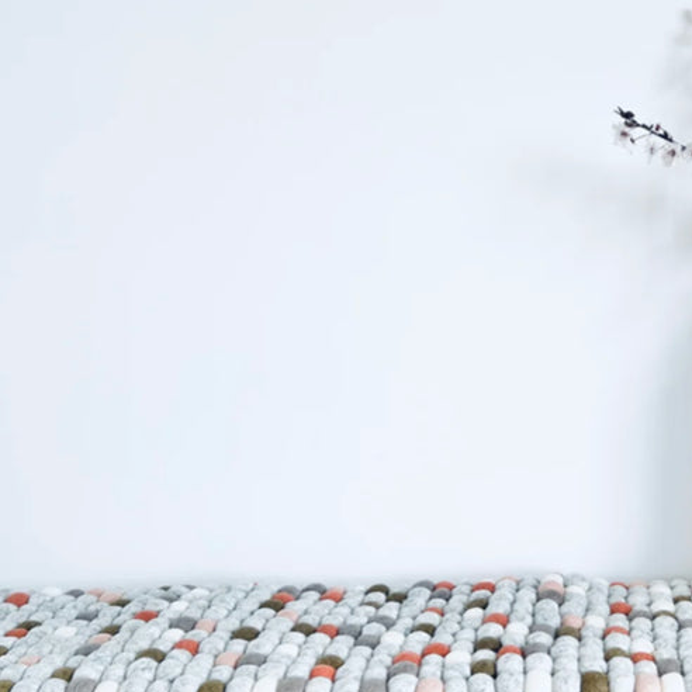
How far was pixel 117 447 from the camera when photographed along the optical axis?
141 centimetres

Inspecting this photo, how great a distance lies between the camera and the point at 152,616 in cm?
127

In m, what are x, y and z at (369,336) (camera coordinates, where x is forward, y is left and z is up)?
(1.37, -0.03, 0.01)

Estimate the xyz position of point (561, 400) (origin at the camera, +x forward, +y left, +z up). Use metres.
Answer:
(1.35, -0.23, -0.06)

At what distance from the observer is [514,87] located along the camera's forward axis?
132 centimetres

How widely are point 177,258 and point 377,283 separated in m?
0.22

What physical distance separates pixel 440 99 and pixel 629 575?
1.84ft

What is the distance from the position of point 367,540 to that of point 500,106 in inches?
19.6

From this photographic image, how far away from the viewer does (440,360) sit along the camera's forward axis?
1363 millimetres

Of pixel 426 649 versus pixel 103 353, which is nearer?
pixel 426 649

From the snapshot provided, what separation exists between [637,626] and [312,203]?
1.80 ft

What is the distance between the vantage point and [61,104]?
1369 mm

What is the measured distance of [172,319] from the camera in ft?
4.55

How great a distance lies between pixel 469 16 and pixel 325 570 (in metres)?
0.63

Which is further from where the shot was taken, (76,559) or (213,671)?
(76,559)

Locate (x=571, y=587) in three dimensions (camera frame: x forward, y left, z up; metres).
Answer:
(1.31, -0.23, -0.25)

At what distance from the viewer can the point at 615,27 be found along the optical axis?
4.27 feet

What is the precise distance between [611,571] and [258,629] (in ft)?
1.34

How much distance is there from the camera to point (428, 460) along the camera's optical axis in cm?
138

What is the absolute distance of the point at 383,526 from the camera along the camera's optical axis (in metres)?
1.39
